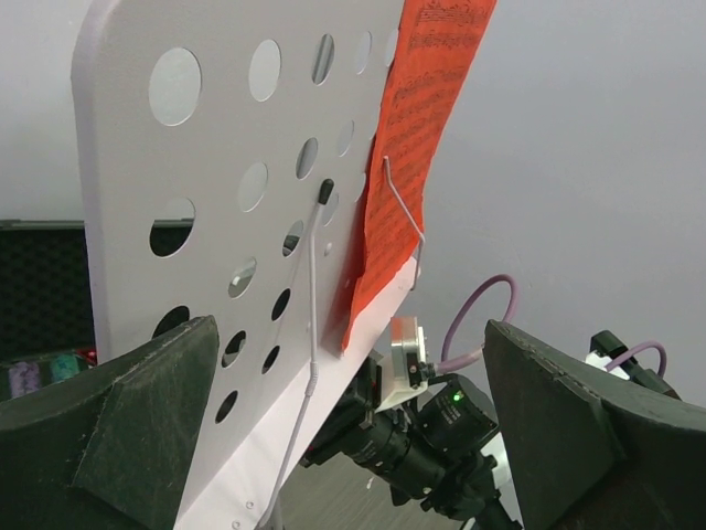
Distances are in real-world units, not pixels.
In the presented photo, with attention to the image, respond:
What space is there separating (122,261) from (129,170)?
25mm

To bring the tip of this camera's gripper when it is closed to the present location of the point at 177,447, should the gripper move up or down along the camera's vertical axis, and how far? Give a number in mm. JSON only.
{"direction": "down", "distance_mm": 25}

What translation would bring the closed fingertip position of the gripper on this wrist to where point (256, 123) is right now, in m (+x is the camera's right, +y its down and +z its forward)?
(-0.032, -0.068, 0.017)

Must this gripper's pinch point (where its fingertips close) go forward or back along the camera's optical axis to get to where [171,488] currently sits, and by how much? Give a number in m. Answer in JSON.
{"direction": "back", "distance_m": 0.037}

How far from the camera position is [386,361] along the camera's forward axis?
405 mm

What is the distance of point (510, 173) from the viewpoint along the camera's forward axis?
863 millimetres

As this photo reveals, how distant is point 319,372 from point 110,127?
0.28 meters

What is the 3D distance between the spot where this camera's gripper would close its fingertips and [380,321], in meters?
0.29

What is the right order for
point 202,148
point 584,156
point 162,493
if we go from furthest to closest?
point 584,156
point 202,148
point 162,493

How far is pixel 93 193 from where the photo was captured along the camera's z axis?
11.4 cm

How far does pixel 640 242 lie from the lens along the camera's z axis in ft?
2.54

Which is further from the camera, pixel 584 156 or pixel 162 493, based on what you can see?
pixel 584 156

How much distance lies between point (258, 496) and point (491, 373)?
0.650 ft

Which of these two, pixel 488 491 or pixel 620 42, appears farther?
pixel 620 42

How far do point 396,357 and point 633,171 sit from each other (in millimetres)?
599

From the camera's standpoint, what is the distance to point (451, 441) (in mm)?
421

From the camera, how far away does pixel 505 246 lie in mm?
898

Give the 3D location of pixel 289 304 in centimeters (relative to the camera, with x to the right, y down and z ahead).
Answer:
(-3.6, 2.2, 27.3)

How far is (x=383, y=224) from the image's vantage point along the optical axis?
1.285 feet

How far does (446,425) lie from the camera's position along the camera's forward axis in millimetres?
422

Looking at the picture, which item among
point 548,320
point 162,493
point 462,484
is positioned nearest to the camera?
point 162,493

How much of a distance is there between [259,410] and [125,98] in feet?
0.79

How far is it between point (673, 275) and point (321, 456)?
66.1 cm

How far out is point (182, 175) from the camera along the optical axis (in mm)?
138

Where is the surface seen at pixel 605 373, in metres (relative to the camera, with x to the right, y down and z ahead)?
(0.050, 0.022, 0.093)

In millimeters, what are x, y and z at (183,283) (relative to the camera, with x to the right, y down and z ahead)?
(-56, 6, 160)

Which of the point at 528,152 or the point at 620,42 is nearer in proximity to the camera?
the point at 620,42
